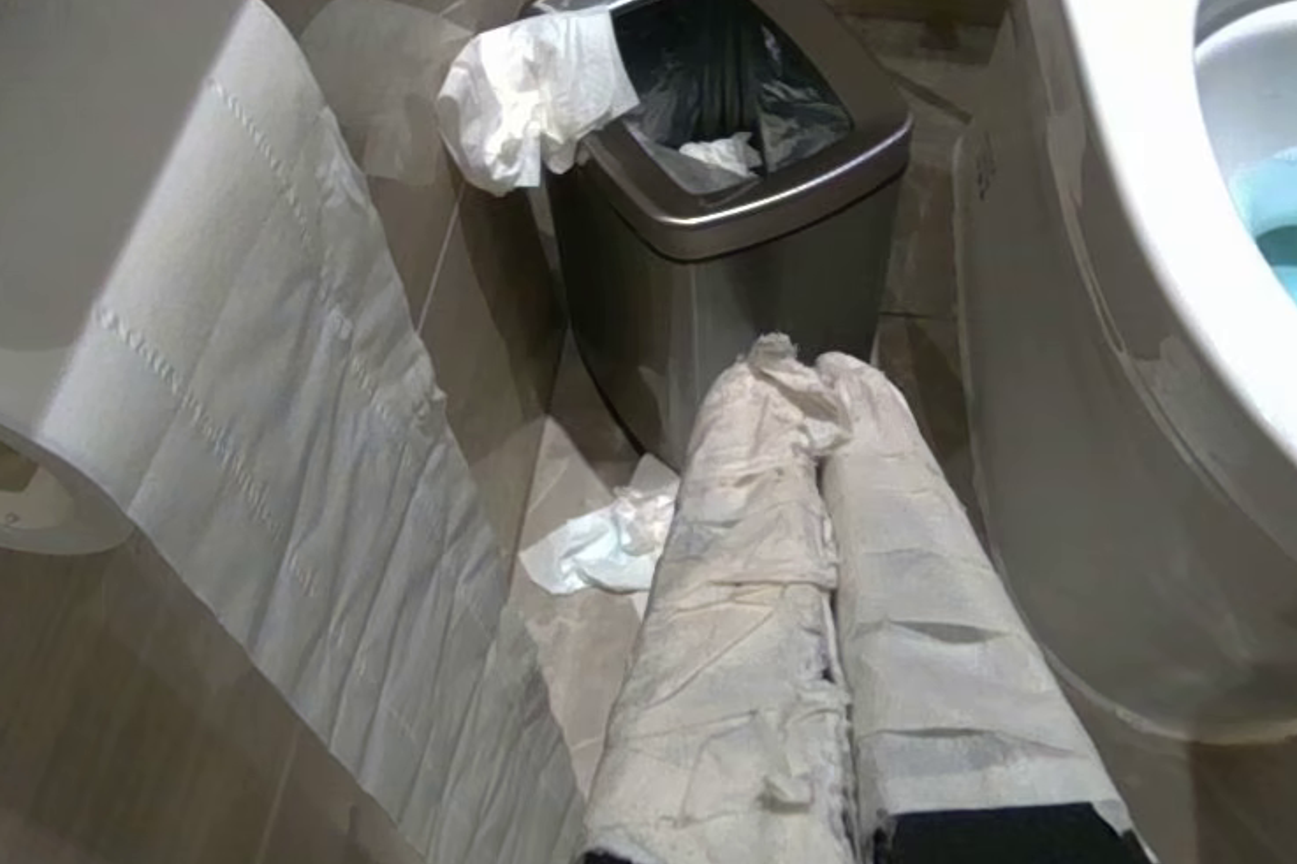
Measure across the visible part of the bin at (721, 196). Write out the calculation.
Real size ≈ 22.9 cm
Edges: (554, 228), (907, 162)
Size in the image = √((907 - 554)² + (228 - 162)²) = 359 px
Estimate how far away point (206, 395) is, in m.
0.232
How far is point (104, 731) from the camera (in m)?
0.382
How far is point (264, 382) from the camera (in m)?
0.252
